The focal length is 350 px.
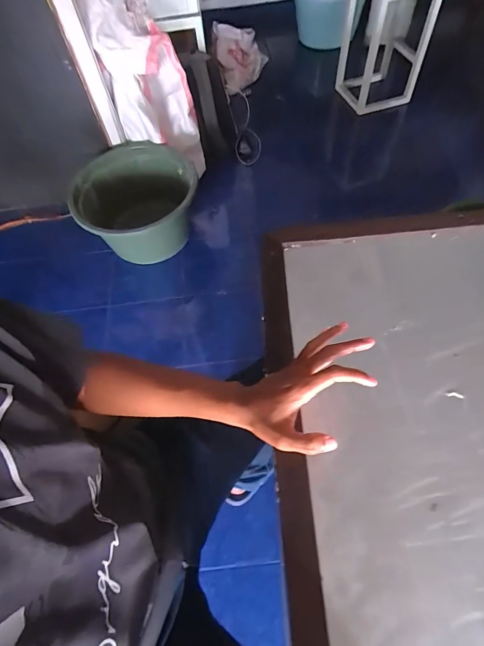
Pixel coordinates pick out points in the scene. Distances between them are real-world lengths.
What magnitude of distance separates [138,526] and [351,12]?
2.60 metres

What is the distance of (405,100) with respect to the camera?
6.524ft

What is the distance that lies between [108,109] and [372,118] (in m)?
1.55

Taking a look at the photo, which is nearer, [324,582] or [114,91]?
[324,582]

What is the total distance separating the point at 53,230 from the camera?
64.40 inches

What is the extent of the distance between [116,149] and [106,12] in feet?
1.49

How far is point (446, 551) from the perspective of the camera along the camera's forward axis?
361 millimetres

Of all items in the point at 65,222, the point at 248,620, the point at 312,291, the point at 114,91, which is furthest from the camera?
the point at 65,222

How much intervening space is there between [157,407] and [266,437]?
14.7 cm

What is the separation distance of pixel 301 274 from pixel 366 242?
0.373ft

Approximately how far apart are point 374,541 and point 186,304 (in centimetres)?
112.8

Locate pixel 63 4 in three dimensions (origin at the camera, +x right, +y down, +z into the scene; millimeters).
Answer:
(-522, -934, 1037)

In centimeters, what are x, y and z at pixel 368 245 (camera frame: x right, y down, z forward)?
(20.0, -12.2, 56.1)

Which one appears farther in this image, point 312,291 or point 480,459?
point 312,291

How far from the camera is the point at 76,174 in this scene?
1.56 meters

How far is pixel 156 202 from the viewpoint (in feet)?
5.10

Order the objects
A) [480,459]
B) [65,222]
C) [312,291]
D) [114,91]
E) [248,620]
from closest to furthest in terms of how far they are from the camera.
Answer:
[480,459], [312,291], [248,620], [114,91], [65,222]

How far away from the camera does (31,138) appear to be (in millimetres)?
1500

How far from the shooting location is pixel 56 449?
0.26 metres

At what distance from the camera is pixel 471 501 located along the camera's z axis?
1.252 feet

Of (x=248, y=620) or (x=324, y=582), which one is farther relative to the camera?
(x=248, y=620)

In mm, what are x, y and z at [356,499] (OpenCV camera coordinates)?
(125, 194, 389)

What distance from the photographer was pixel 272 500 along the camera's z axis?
0.99 meters
